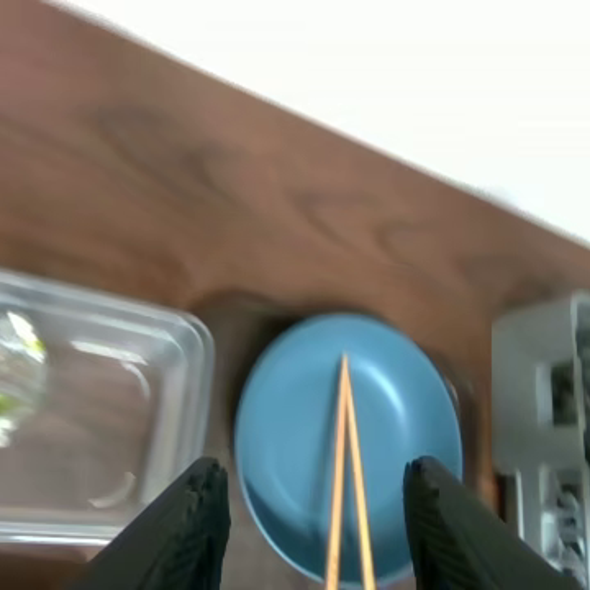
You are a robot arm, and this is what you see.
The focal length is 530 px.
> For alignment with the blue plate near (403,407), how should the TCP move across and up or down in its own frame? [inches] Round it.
3 right, then 9 down
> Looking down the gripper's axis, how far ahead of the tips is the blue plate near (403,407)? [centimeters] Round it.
32
